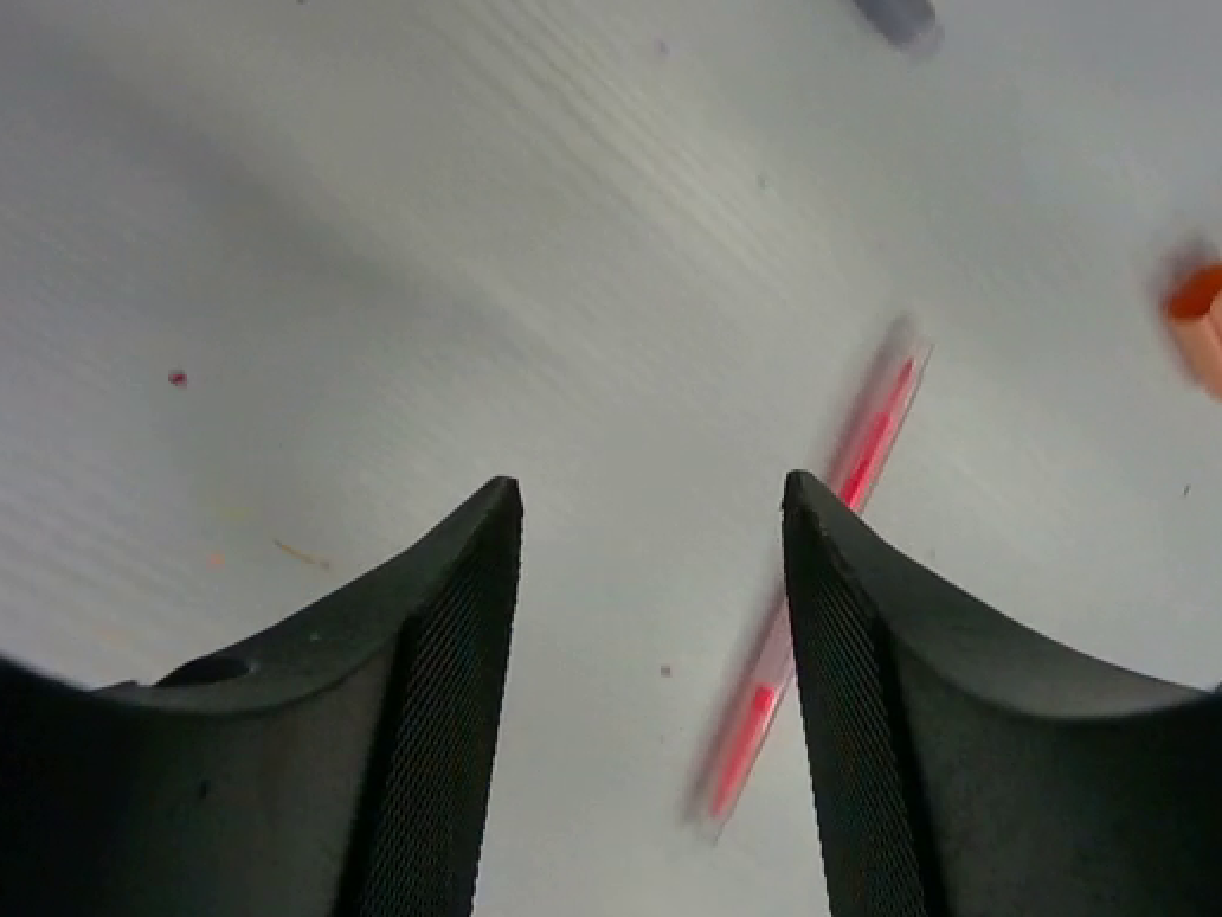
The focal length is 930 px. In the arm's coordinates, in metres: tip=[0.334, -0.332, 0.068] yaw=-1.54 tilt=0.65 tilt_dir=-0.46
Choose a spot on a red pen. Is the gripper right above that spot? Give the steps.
Red pen: pixel (891, 387)
Spot straight below the gripper: (556, 384)
Offset right in the picture ≈ 0.087 m
Offset up in the picture ≈ -0.012 m
Picture right, in the arm's axes = (cos(yaw), sin(yaw)) = (cos(-1.54), sin(-1.54)) = (0.031, -1.000)
Picture up, in the arm's axes = (-sin(yaw), cos(yaw)) = (1.000, 0.031)
Move = offset right × picture right + offset up × picture up = 0.087 × (0.031, -1.000) + (-0.012) × (1.000, 0.031) = (-0.009, -0.087) m
New position = tip + move = (0.334, -0.332) + (-0.009, -0.087) = (0.325, -0.419) m
Length of the move = √((-0.009)² + (-0.087)²) = 0.087 m
Lined up (within 0.02 m)? 0.087 ≥ 0.02, so no
